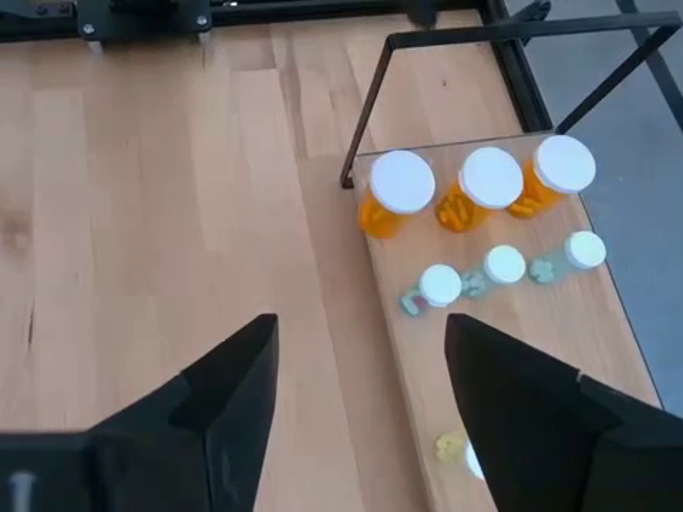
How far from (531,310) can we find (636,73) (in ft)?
5.993

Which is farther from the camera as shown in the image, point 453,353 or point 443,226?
point 443,226

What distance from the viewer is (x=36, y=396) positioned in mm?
339

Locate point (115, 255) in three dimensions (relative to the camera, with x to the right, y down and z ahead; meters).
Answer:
(-0.194, -0.001, 0.381)

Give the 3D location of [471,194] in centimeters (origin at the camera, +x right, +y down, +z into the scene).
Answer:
(9.1, -4.4, 32.8)

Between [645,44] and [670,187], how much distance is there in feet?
5.263

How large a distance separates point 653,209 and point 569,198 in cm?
146.2

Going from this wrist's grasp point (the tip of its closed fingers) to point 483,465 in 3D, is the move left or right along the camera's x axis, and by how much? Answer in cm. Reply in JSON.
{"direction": "right", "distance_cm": 2.4}

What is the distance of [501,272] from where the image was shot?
1.044 ft

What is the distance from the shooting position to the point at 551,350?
0.374 metres

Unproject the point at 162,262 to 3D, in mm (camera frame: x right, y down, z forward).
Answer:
(-154, 5, 386)

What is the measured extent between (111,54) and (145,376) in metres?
0.315

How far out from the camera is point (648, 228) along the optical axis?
5.199 ft

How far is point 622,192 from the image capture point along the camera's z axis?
160.7 centimetres

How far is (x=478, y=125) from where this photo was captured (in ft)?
1.581

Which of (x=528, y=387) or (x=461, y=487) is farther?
(x=461, y=487)

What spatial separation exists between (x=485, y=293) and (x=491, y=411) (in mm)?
298

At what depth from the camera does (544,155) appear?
0.351m

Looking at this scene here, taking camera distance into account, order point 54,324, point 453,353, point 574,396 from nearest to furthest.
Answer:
point 574,396
point 453,353
point 54,324

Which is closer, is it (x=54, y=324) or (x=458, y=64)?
(x=54, y=324)

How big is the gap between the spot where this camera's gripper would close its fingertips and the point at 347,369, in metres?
0.287

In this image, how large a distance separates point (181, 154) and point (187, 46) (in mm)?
124

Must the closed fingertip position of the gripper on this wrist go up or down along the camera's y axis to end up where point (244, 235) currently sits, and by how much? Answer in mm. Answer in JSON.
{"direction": "up", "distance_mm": 36}

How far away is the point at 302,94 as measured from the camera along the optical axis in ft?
1.504

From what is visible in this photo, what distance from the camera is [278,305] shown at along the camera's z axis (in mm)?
392

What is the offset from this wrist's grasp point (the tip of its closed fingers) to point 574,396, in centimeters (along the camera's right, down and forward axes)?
(3.0, 0.3, -4.2)

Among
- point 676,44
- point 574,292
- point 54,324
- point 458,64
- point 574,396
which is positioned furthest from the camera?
point 676,44
